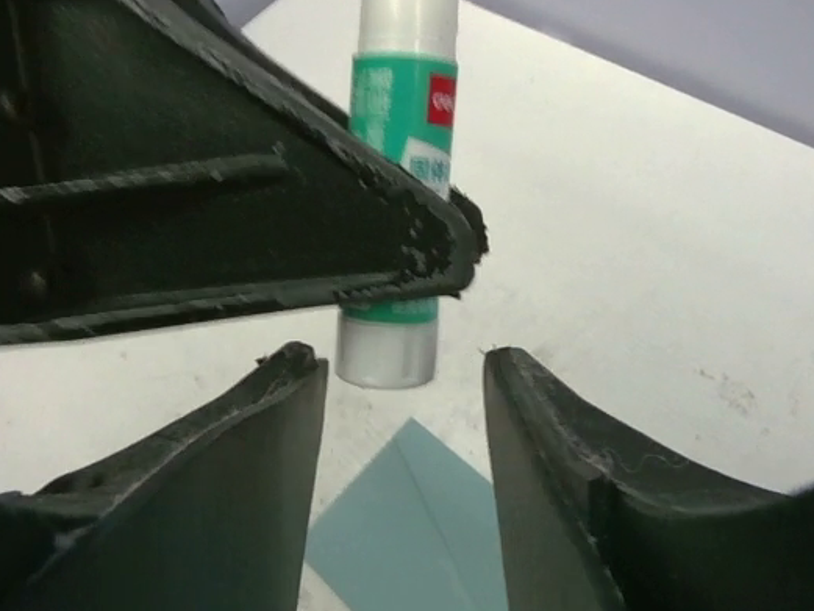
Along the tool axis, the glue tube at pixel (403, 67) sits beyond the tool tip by 19 mm.
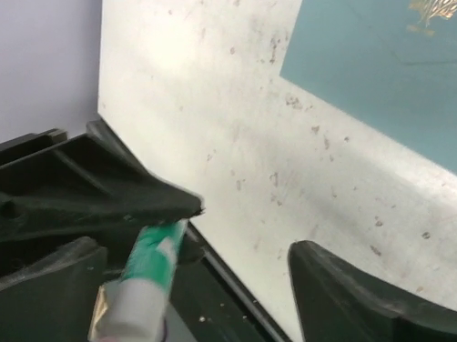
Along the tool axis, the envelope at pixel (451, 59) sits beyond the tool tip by 142 mm.
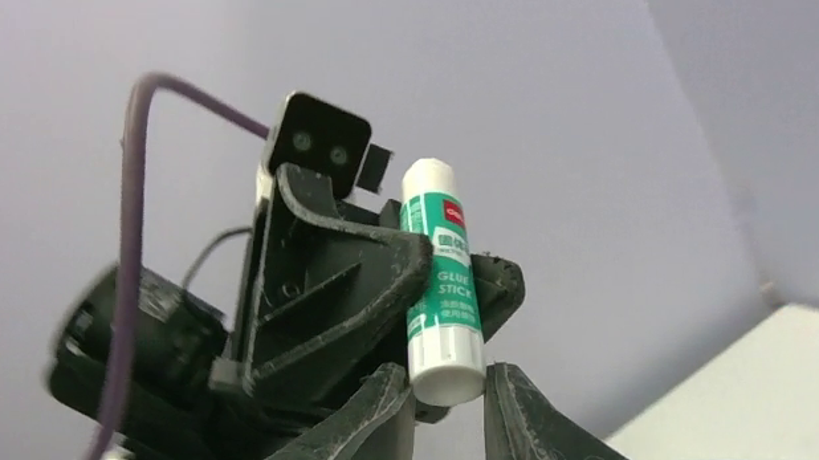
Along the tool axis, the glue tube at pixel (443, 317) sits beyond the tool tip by 6 mm.
